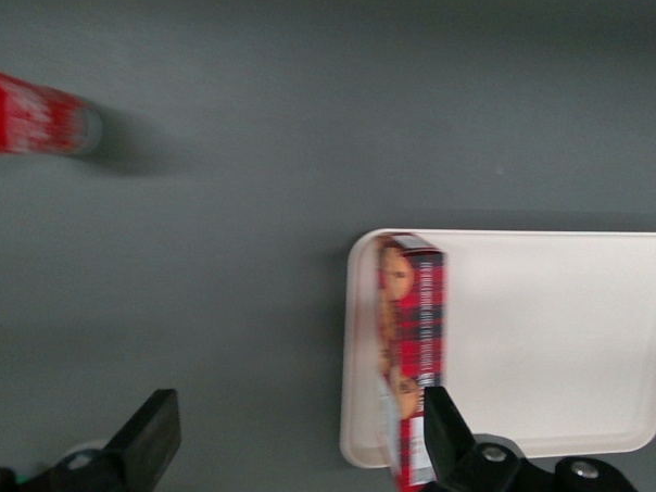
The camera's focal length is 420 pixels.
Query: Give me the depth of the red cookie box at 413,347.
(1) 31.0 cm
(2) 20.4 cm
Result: 1
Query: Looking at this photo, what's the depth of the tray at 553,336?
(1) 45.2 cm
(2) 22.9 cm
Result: 1
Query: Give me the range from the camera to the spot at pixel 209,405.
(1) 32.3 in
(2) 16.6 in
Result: 2
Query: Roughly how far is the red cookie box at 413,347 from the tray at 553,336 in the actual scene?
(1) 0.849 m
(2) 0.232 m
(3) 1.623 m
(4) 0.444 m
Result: 2
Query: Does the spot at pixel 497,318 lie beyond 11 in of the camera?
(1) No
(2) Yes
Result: 2
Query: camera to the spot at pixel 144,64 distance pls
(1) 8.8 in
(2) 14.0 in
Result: 2
